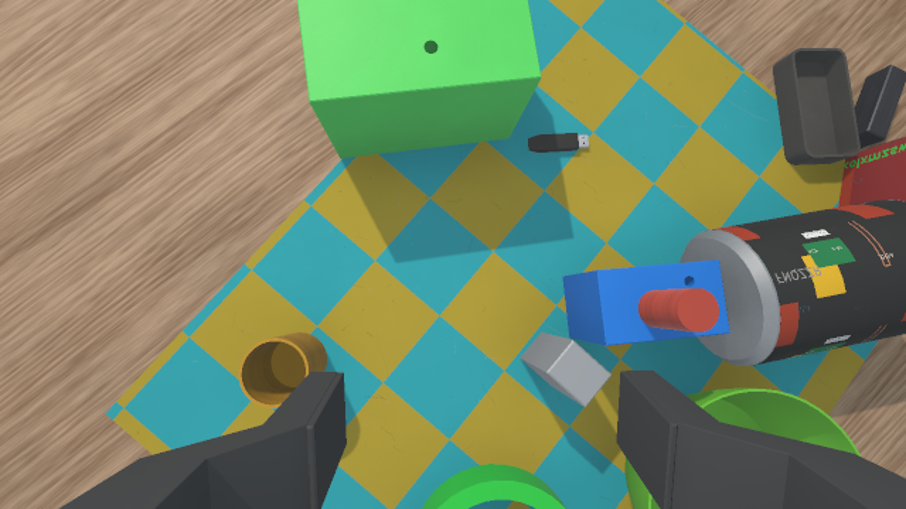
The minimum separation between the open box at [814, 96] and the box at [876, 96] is 0.5 cm.
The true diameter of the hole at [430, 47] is 0.6 cm.
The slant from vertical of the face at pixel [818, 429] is 12 deg.
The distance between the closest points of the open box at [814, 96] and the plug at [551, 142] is 13.2 cm.
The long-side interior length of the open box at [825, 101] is 6.8 cm.
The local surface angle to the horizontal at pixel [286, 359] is 0 deg.
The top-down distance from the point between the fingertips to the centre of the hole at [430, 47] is 14.6 cm.
